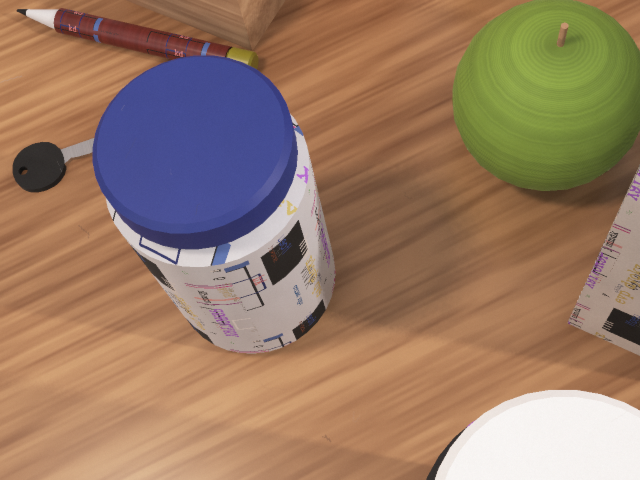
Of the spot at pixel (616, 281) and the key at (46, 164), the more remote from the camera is the key at (46, 164).
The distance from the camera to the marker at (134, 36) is 15.6 inches.
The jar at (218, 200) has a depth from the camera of 9.5 inches.
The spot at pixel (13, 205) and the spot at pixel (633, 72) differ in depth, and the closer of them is the spot at pixel (633, 72).
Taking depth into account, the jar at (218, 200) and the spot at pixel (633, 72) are 6.3 inches apart.
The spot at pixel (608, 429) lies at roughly 7.0 inches from the camera.
